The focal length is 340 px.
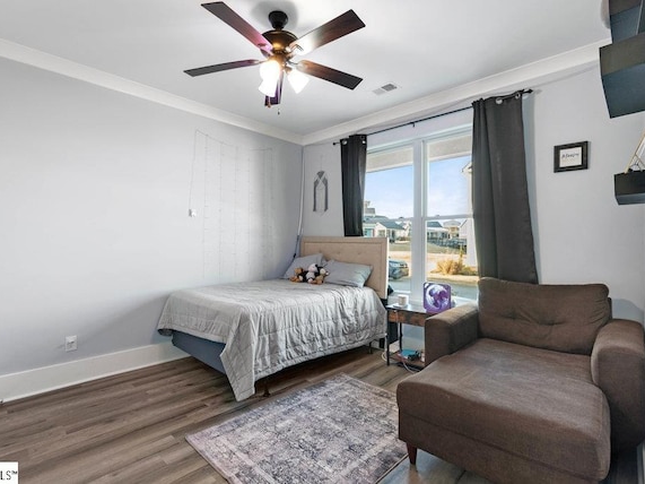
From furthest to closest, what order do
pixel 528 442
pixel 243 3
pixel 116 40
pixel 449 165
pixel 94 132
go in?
pixel 449 165 → pixel 94 132 → pixel 116 40 → pixel 243 3 → pixel 528 442

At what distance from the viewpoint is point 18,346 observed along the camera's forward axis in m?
2.55

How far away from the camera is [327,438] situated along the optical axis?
2.08 m

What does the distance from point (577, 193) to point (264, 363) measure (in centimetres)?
276

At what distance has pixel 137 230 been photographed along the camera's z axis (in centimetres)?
318

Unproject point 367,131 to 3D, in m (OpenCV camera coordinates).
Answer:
(0.54, -1.34, 4.10)

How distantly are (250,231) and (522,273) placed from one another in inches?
114

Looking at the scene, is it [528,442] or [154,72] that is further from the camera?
[154,72]

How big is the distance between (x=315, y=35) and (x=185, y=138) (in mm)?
2128

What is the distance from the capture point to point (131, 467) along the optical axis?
1.78 metres

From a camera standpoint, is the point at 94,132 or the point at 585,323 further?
the point at 94,132

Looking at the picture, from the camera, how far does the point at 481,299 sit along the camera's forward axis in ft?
8.76

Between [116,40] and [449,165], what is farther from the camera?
[449,165]

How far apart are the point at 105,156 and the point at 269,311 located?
81.3 inches

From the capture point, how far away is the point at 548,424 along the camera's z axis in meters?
1.40

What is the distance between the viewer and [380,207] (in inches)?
163

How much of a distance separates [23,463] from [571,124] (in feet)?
14.1

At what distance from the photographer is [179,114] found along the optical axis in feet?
11.4

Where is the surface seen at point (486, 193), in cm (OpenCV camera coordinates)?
(145, -43, 302)

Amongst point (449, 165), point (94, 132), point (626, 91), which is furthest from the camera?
point (449, 165)

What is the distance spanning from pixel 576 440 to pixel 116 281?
11.1ft

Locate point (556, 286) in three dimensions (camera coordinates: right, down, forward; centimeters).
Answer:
(168, 32, 248)

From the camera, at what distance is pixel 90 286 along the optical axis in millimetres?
2901
